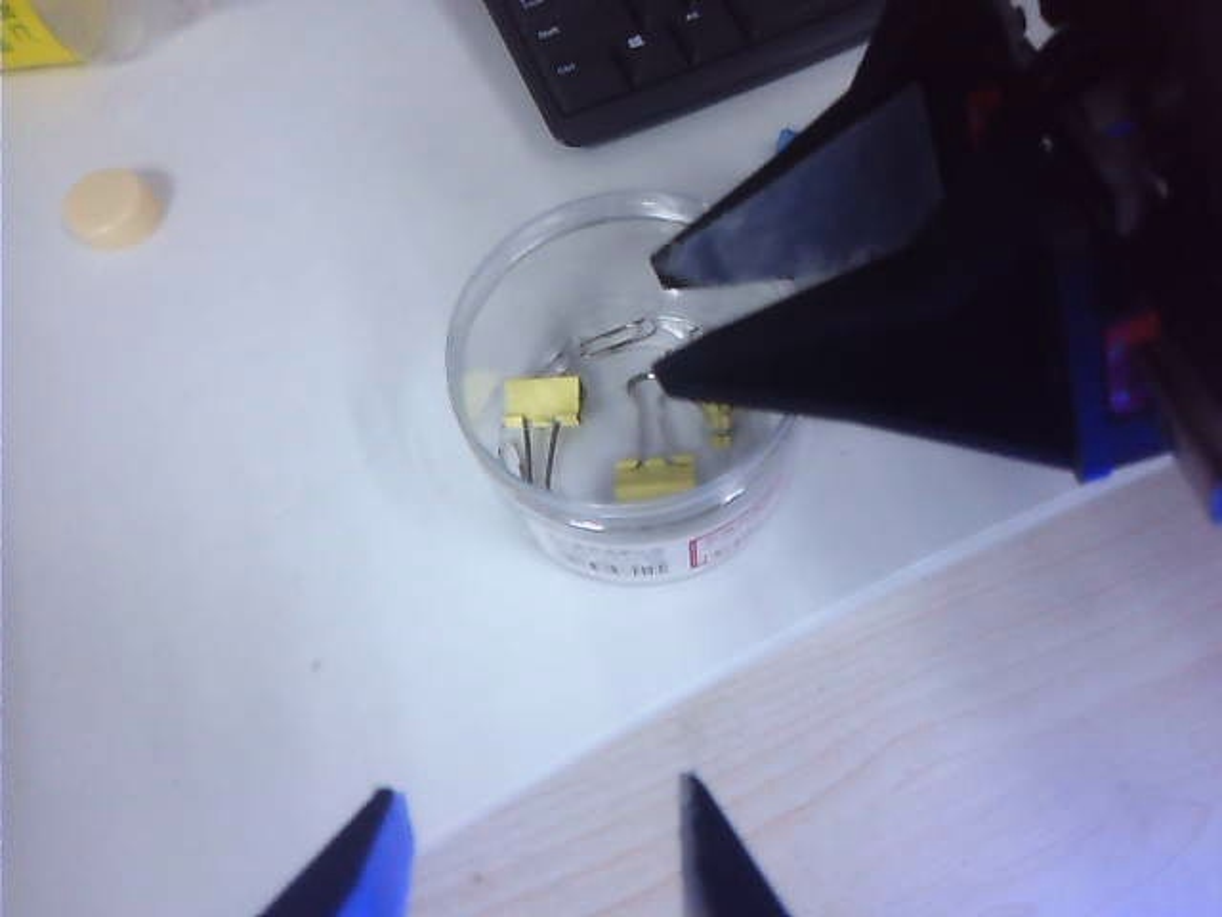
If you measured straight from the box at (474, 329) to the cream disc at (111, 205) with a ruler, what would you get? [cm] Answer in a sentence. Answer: I get 19cm.
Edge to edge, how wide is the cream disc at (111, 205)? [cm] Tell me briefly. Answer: Around 3cm, I'd say.
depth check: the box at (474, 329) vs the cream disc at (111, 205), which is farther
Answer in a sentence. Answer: The cream disc is further.
